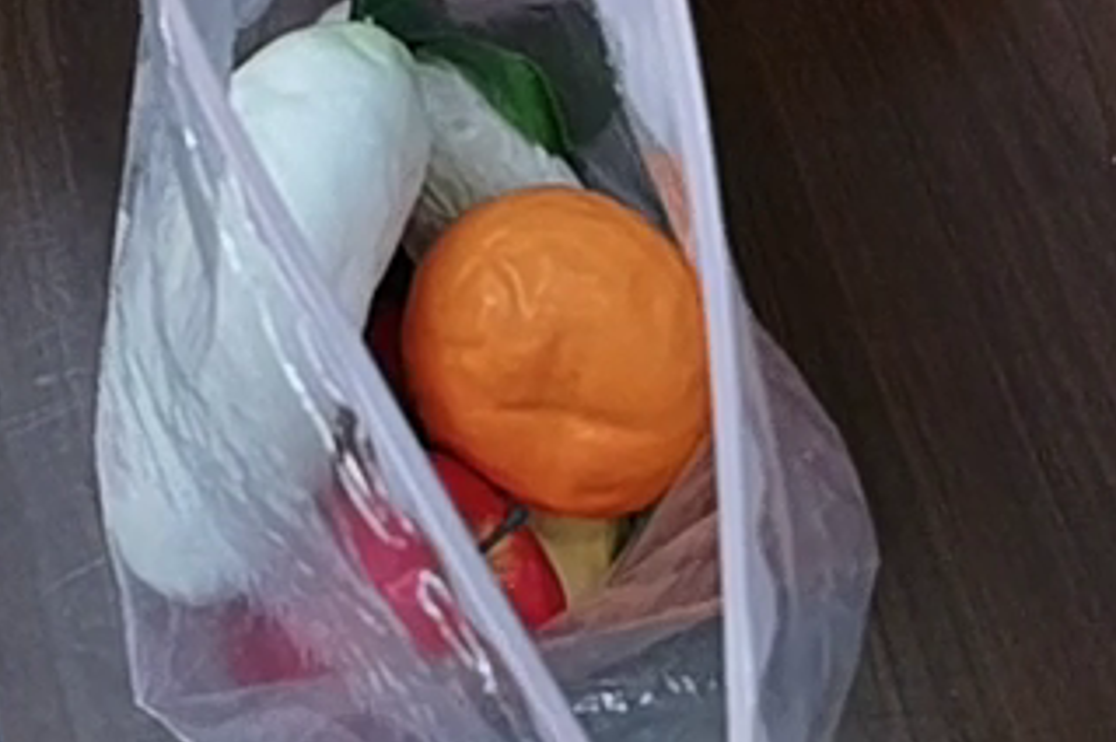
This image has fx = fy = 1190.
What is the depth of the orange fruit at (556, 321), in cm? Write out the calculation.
Actual size ≈ 7.3 cm
Opposite edges: (556, 190), (556, 512)
Apparent size = 512 - 190 = 322 px
Depth = focal length · actual size / apparent size = 1190 · 7.3 / 322 = 27.0 cm
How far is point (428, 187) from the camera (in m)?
0.267
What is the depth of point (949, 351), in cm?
42.3
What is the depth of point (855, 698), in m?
0.378
